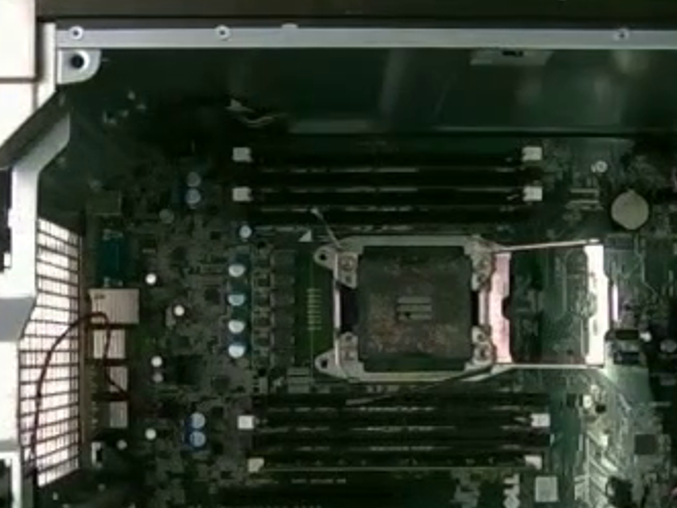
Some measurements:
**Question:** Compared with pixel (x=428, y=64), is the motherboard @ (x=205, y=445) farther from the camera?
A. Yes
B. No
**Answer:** A. Yes

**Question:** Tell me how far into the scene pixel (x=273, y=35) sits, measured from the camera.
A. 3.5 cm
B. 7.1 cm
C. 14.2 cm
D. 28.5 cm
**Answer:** D. 28.5 cm

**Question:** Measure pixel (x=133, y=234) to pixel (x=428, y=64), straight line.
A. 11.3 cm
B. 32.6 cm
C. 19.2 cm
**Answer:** C. 19.2 cm

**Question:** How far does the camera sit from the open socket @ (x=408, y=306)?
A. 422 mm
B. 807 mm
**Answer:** A. 422 mm

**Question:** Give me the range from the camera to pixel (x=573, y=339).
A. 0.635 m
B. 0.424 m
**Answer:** B. 0.424 m

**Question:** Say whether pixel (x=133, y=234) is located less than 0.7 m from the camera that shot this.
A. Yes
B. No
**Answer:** A. Yes

